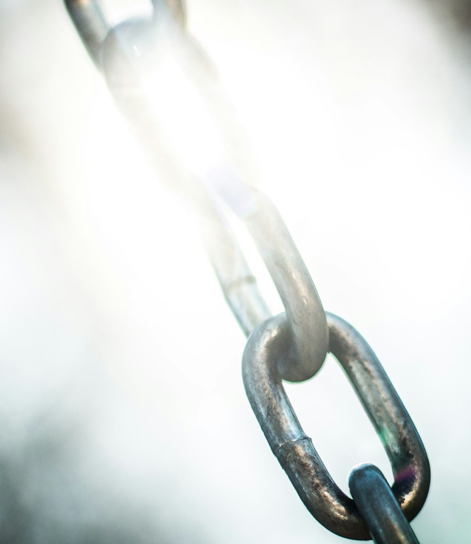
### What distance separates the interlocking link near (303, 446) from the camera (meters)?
0.057 meters.

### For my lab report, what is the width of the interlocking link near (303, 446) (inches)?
0.9 inches.

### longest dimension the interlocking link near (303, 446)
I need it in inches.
1.6 inches.

